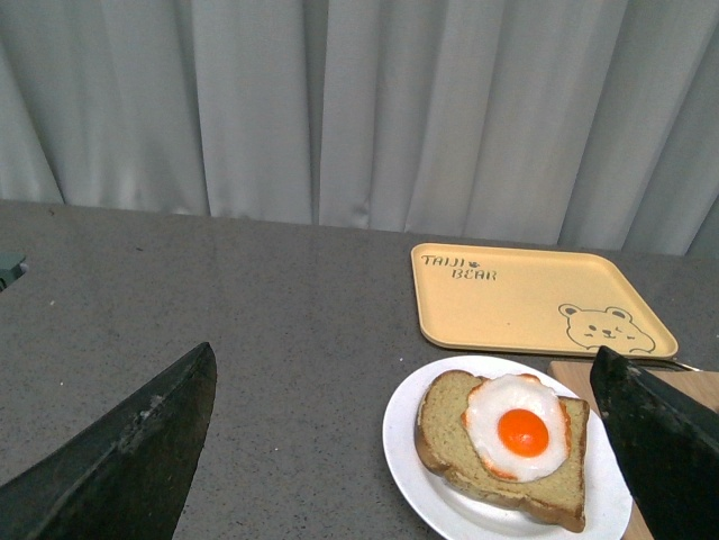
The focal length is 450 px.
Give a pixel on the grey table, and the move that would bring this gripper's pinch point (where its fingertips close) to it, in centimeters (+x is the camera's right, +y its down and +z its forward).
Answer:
(226, 293), offset (-18.1, 0.3, 47.7)

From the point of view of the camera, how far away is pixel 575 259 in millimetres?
697

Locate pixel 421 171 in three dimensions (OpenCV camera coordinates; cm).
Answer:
(9.5, -15.9, 68.0)

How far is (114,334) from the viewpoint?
0.502 meters

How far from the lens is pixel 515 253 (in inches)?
27.61

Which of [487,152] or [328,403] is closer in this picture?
[328,403]

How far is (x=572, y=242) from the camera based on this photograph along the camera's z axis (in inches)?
29.75

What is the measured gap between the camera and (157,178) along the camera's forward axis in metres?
0.721

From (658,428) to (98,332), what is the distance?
1.801 ft

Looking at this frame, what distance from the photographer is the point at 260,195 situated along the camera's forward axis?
0.728 meters

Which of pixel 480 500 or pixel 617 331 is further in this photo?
pixel 617 331

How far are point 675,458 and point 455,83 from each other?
0.605m

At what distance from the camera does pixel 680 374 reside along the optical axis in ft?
1.603

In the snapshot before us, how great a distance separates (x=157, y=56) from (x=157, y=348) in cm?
40.3

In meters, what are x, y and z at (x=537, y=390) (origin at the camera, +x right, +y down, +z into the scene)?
(0.150, 0.096, 0.375)

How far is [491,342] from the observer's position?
1.729 feet

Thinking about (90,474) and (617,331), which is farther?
(617,331)

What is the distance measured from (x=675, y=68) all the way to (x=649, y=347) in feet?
1.217
